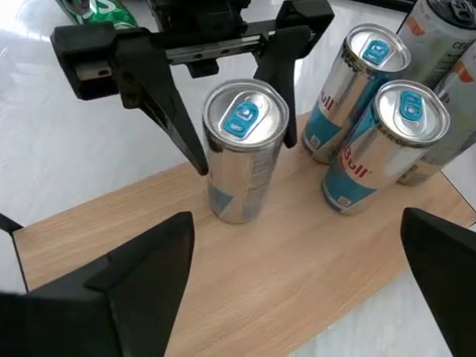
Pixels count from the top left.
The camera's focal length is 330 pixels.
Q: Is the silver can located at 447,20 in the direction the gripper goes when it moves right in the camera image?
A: yes
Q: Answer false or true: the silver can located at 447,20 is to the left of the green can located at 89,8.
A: false
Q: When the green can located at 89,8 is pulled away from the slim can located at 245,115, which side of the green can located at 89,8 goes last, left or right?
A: right
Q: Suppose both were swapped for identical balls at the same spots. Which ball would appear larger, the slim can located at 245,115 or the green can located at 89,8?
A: the slim can
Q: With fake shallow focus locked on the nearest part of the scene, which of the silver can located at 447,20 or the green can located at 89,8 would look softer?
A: the green can
